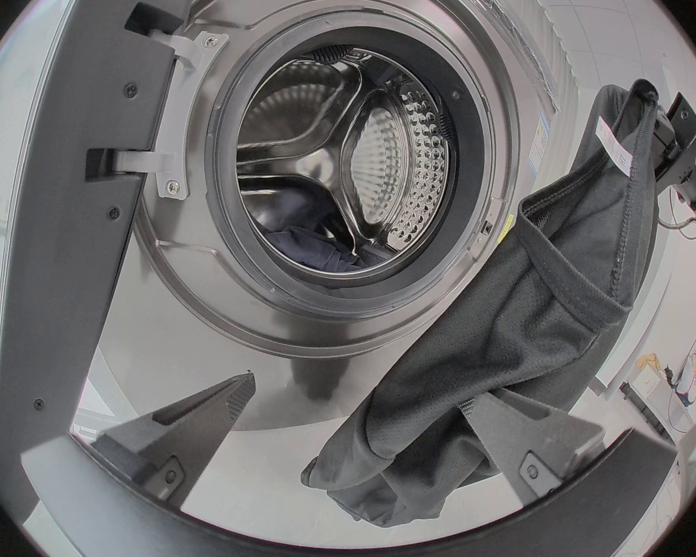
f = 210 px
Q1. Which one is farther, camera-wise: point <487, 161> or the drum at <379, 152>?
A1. the drum at <379, 152>

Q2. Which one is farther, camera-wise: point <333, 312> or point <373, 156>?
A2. point <373, 156>

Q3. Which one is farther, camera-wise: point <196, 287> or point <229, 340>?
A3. point <229, 340>

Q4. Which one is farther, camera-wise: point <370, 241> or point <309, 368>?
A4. point <370, 241>

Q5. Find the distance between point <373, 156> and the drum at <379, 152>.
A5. approximately 2.2 centimetres

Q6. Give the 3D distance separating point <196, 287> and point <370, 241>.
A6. approximately 45.8 centimetres

